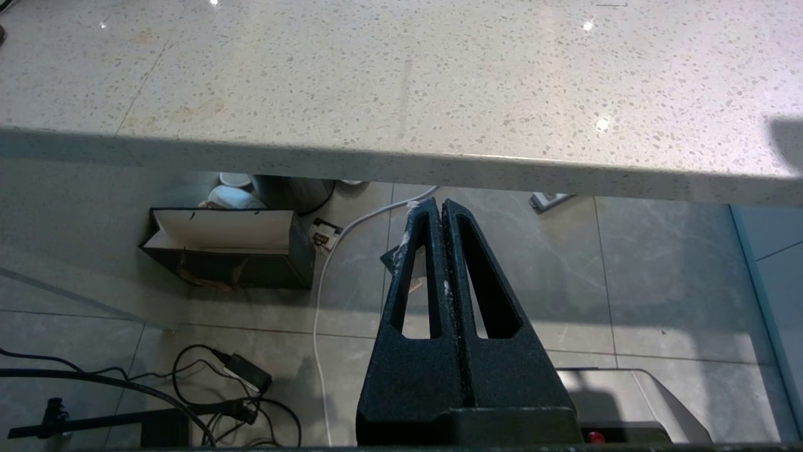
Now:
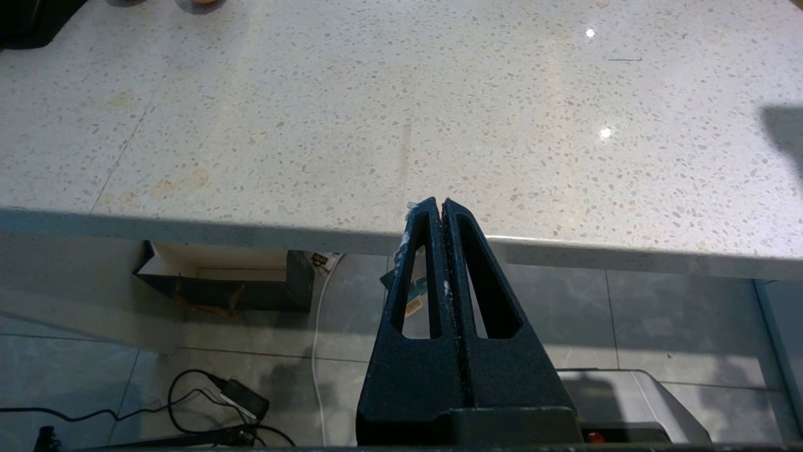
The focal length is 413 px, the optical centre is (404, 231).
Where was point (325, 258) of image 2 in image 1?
[326, 238]
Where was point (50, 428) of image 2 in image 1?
[58, 400]
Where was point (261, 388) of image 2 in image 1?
[264, 363]
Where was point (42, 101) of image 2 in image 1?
[67, 40]
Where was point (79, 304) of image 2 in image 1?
[88, 270]
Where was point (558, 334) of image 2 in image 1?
[554, 311]
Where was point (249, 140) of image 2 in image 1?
[262, 74]
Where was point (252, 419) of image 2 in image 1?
[255, 392]
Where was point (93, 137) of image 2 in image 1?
[115, 72]
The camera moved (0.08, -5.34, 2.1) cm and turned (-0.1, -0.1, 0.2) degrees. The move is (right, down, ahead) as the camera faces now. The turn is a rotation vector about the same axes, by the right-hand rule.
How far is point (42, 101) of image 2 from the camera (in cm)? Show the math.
Same point in image 1: (67, 40)
Lens distortion: small
Corrected for the turn = (67, 40) rotated by (0.1, 0.1, -0.2) degrees = (67, 41)
Shift in y = 41 - 101 = -60 px
Pixels from centre = 41 - 231 = -190 px
Depth = (focal length × move down - pixels from centre × move ahead) / shift = (413 × (-5.34) - (-190) × 2.1) / (-60) = (-2205.42 - (-399)) / (-60) = -1806.42 / (-60) = 30.1 cm
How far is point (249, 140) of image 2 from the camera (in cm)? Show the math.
Same point in image 1: (262, 74)
Lens distortion: small
Corrected for the turn = (262, 74) rotated by (0.1, 0.1, -0.2) degrees = (262, 74)
Shift in y = 74 - 140 = -66 px
Pixels from centre = 74 - 231 = -157 px
Depth = (focal length × move down - pixels from centre × move ahead) / shift = (413 × (-5.34) - (-157) × 2.1) / (-66) = (-2205.42 - (-329.7)) / (-66) = -1875.72 / (-66) = 28.4 cm
